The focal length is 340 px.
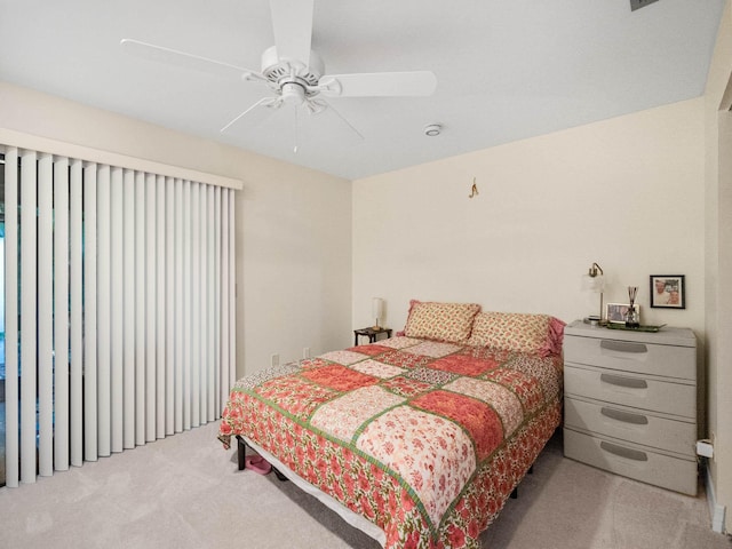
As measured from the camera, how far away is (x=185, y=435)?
9.02 feet

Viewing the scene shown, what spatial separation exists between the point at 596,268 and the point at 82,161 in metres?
3.81

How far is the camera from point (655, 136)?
2.44 meters

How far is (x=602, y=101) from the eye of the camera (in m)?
2.34

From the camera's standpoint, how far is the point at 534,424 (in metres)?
2.04

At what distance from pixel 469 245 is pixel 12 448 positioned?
369cm

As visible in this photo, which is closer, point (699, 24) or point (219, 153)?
point (699, 24)

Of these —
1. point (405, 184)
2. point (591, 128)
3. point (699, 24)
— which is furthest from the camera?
point (405, 184)

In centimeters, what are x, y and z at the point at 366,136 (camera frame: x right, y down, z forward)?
(0, -118, 295)

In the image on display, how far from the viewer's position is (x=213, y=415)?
303cm

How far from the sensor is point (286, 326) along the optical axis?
365 centimetres

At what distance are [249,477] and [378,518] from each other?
1143mm

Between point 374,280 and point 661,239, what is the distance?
269cm

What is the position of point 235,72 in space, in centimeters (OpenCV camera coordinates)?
(-58, -89, 152)

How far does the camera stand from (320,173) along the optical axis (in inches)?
157

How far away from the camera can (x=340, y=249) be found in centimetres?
427

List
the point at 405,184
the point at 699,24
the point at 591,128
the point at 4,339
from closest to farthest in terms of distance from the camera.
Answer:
the point at 699,24 → the point at 4,339 → the point at 591,128 → the point at 405,184

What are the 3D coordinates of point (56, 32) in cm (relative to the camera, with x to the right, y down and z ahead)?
(-151, -118, 167)

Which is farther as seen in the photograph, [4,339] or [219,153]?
[219,153]

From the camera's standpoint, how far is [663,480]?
2020mm

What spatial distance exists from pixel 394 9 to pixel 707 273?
7.79ft

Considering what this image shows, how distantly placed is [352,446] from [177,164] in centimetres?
259

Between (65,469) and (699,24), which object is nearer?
(699,24)
